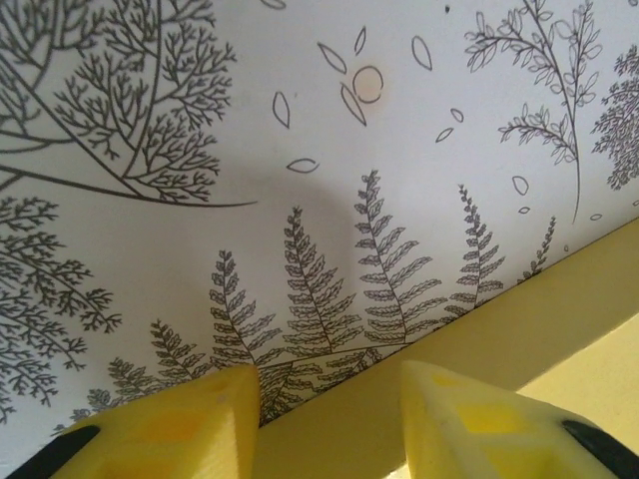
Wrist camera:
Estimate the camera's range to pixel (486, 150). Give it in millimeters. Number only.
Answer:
102
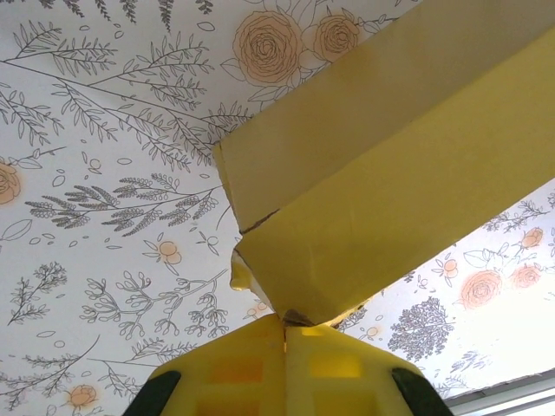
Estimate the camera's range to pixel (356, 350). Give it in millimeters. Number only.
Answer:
70
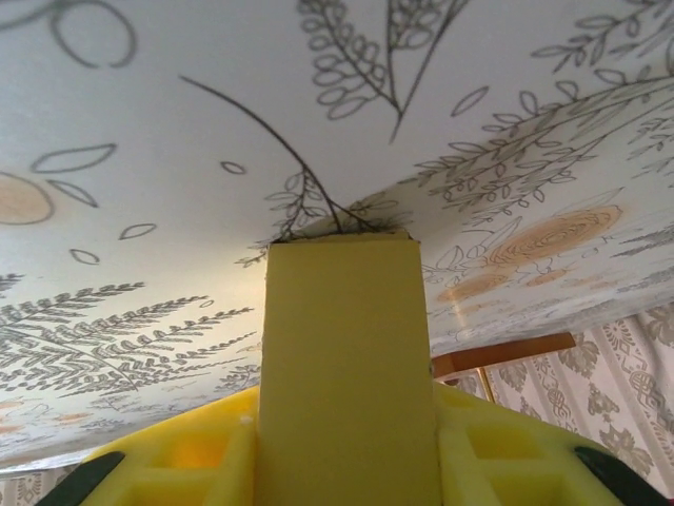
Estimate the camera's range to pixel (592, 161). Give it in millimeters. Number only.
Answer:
82
